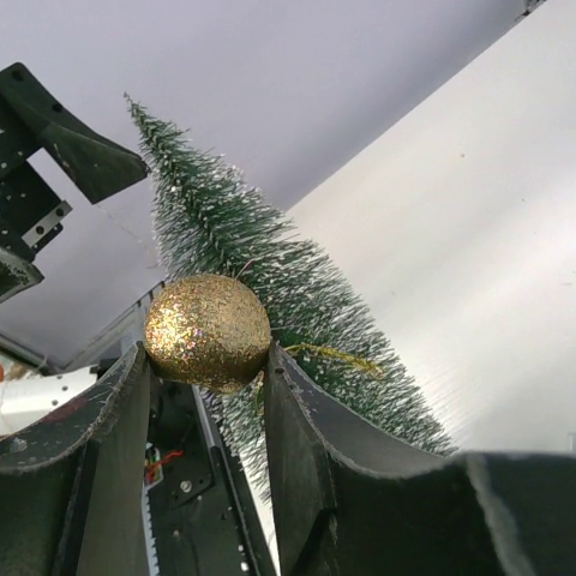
Which of the tree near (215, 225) or the glossy brown ball ornament would a wiper moving downward from the image's top border reach sooner? -> the tree
Lowering the maximum range of a depth filter until one of the glossy brown ball ornament or the tree is dropped, which goes first? -> the tree
